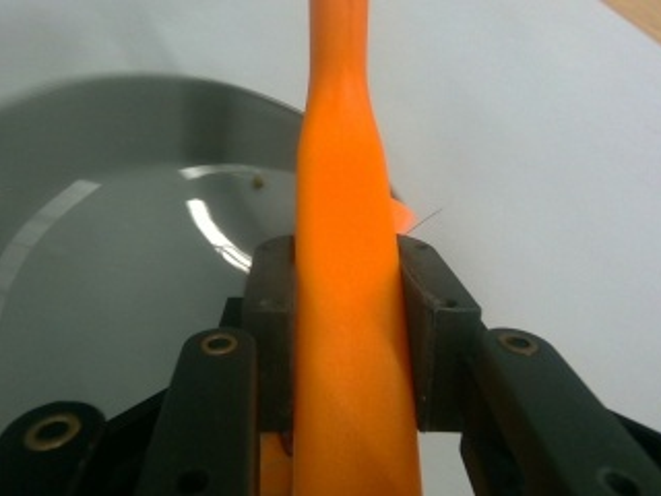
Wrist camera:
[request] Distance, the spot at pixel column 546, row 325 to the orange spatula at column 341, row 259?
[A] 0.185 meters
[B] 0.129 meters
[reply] B
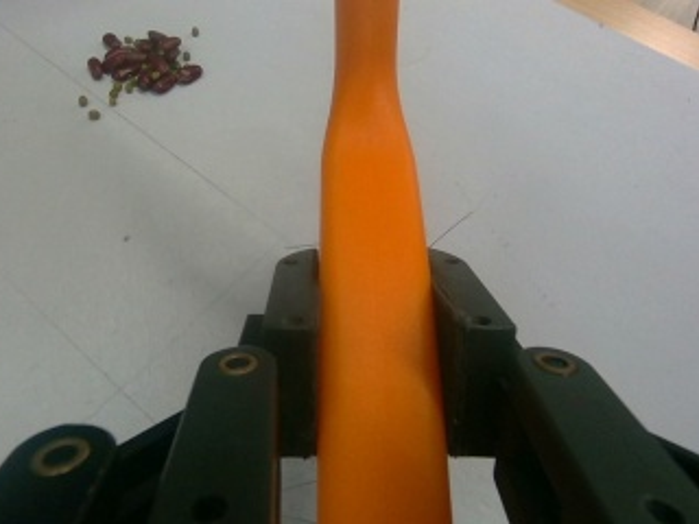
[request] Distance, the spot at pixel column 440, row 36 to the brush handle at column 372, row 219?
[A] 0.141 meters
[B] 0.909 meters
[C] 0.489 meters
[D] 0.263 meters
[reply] D
